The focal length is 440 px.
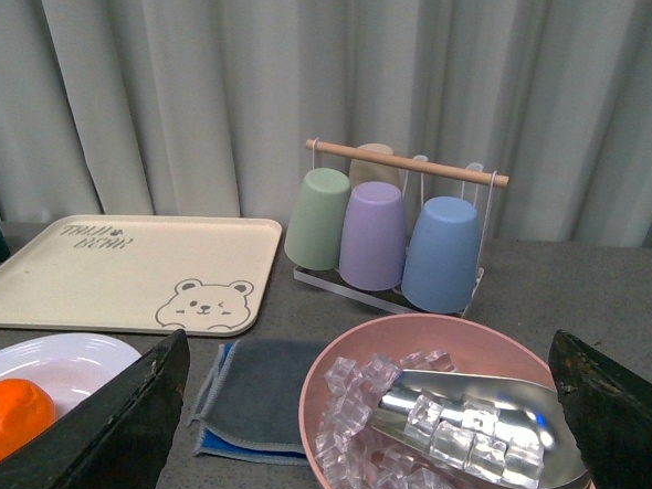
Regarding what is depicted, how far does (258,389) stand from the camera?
0.432 m

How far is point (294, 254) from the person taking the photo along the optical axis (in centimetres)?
54.3

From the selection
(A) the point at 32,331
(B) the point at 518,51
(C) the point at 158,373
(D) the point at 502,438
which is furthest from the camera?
(B) the point at 518,51

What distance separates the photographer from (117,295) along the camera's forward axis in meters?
0.578

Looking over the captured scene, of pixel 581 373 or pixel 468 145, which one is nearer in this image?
pixel 581 373

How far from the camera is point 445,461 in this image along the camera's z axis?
11.61 inches

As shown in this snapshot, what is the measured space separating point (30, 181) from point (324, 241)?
21.29 inches

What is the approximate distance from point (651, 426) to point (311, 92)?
587 millimetres

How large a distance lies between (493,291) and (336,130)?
0.317 meters

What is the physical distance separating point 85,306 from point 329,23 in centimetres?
48.3

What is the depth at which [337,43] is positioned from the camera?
1.925 ft

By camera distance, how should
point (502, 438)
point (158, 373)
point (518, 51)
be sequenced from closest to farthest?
point (158, 373), point (502, 438), point (518, 51)

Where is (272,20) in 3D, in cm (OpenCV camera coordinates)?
(-6.9, -28.8, 56.1)

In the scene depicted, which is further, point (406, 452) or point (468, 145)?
point (468, 145)

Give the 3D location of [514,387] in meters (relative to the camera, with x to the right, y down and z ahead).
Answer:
(0.137, 0.105, 0.320)

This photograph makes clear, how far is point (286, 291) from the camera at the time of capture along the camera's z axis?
0.587 metres

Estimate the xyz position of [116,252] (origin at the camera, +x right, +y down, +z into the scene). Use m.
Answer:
(-0.318, 0.012, 0.665)

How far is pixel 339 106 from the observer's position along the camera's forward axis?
0.633 m

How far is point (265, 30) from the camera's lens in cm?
57.1

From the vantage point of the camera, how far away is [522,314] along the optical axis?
1.793 feet

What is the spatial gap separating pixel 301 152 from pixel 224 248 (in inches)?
7.33

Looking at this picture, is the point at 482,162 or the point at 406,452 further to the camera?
the point at 482,162

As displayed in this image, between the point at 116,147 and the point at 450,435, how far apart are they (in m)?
0.612
